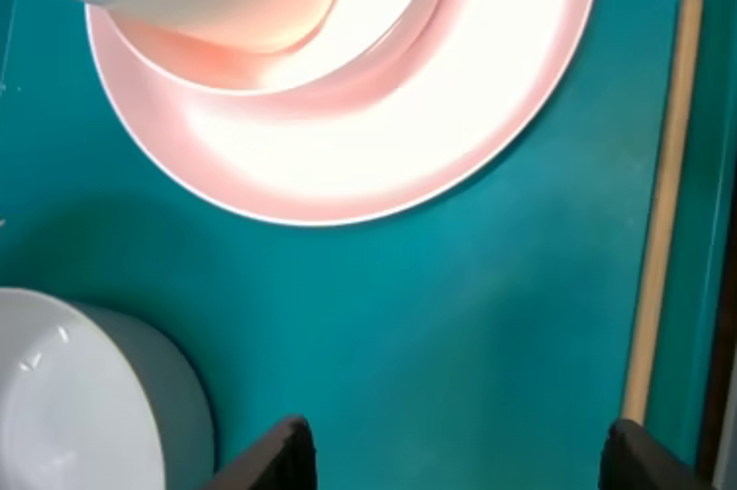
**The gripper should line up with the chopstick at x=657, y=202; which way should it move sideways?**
Right

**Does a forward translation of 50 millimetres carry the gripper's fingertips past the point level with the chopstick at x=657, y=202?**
No

